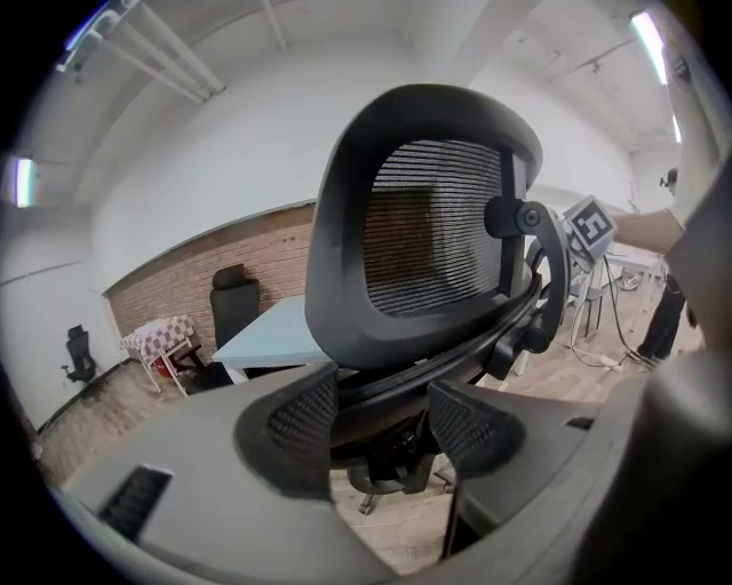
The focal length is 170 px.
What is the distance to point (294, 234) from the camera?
1.143m

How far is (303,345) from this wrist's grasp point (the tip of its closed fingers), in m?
0.553

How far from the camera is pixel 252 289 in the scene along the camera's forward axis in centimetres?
110.1

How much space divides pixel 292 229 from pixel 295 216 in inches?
3.68

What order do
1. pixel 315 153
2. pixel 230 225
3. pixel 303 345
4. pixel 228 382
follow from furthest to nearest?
pixel 230 225 → pixel 315 153 → pixel 228 382 → pixel 303 345

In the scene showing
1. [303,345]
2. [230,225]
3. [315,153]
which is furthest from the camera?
[230,225]

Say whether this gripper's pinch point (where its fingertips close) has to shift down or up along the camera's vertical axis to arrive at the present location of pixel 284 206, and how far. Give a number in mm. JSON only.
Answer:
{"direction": "up", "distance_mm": 600}

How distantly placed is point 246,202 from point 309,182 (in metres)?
0.468

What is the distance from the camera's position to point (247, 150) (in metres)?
0.833

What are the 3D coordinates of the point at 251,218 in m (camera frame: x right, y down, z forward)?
(-0.922, -0.527, 1.072)

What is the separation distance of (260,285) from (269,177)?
2.603ft

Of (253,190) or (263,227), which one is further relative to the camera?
(263,227)

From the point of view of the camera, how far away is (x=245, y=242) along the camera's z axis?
111.6 centimetres

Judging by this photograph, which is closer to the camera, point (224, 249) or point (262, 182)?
point (262, 182)

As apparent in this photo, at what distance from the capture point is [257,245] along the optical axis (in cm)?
113.2

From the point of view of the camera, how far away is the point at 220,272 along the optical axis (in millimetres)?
1057

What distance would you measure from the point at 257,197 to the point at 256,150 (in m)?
0.349

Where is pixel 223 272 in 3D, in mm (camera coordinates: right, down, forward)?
(-1148, -126, 1060)

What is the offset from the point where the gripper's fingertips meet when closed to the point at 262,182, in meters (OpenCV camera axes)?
(-0.755, -0.768, 0.809)

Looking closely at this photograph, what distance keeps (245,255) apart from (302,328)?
0.921 metres

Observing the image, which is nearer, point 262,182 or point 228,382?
point 228,382

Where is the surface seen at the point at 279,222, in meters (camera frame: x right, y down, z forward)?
(-0.686, -0.486, 1.108)

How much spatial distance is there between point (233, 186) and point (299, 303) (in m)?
0.963

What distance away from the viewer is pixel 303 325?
0.741 metres

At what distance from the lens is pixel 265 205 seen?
965mm

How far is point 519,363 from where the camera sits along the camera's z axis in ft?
3.026
